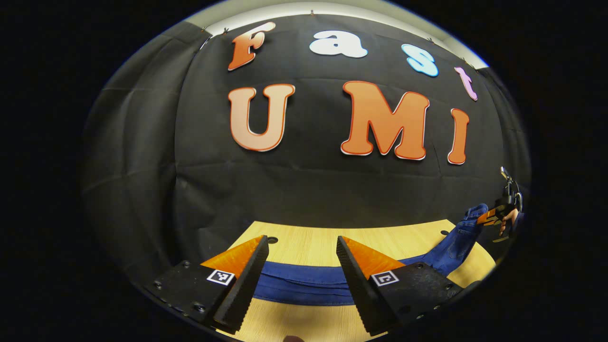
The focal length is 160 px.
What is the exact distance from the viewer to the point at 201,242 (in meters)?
0.571

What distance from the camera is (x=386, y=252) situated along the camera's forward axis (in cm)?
40.1

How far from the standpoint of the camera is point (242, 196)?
1.962ft

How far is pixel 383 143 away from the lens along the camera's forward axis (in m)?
0.483

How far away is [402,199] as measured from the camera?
0.555 m

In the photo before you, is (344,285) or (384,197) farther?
(384,197)

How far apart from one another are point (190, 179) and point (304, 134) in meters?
0.550

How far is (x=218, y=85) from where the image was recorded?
452 millimetres

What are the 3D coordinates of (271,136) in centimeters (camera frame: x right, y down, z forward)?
(-11.4, -15.4, 51.9)

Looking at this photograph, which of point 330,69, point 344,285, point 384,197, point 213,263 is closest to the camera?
point 213,263

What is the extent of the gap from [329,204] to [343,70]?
0.590m

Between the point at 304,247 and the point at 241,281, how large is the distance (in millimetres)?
462

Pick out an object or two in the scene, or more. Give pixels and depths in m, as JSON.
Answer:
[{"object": "table", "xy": [308, 242], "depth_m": 0.503}, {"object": "jeans", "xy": [304, 285], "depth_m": 0.289}]

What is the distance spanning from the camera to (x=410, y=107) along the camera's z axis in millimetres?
410

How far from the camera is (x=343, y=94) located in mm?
447

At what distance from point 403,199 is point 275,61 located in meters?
0.835

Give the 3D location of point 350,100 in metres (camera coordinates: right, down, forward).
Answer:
(0.162, -0.288, 0.451)

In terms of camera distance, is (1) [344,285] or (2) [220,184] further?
(2) [220,184]
